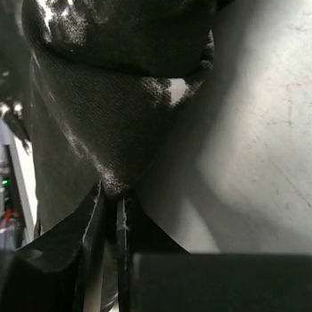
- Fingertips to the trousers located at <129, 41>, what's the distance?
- Roughly 6 cm.
